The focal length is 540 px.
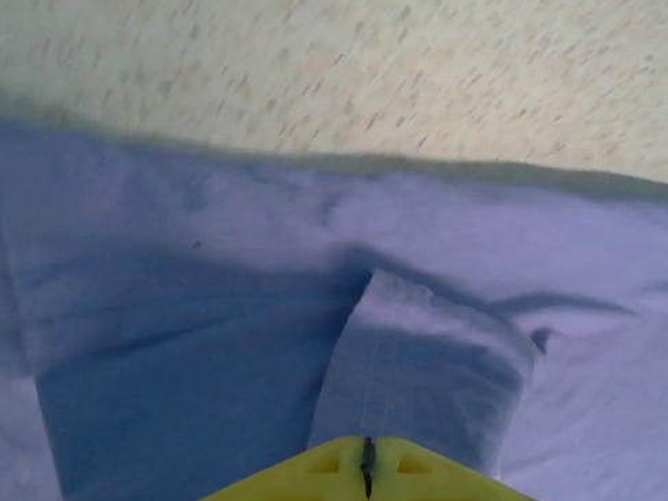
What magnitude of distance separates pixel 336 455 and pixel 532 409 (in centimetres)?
21.6

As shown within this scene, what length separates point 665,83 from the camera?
1.054 feet

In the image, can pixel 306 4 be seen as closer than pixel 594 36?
Yes

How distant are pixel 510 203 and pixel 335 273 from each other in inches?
3.82

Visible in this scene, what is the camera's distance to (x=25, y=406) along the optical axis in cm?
18.6

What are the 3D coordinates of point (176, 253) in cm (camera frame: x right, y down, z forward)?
(-6.0, 0.1, 20.9)

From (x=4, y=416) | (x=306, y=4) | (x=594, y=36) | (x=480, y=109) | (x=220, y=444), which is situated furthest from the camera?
(x=594, y=36)

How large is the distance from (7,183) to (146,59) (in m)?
0.067

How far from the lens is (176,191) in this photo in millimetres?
207

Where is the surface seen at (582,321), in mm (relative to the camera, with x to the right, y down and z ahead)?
(135, 39, 282)

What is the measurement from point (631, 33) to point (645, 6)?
0.92 inches

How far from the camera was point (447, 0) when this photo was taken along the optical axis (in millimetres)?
262

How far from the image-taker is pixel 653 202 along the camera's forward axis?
0.301 m

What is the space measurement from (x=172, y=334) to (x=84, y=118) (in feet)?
0.278

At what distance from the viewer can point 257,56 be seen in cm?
22.4

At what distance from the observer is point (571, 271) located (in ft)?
0.922

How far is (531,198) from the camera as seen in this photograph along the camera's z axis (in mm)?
266

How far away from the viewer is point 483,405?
0.241 m

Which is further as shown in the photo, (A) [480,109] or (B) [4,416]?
(A) [480,109]

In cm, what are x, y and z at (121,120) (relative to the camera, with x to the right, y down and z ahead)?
(-7.8, -4.8, 20.3)

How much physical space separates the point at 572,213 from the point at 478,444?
129mm

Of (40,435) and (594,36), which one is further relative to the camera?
(594,36)

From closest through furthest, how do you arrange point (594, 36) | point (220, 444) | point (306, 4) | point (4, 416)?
point (4, 416)
point (220, 444)
point (306, 4)
point (594, 36)
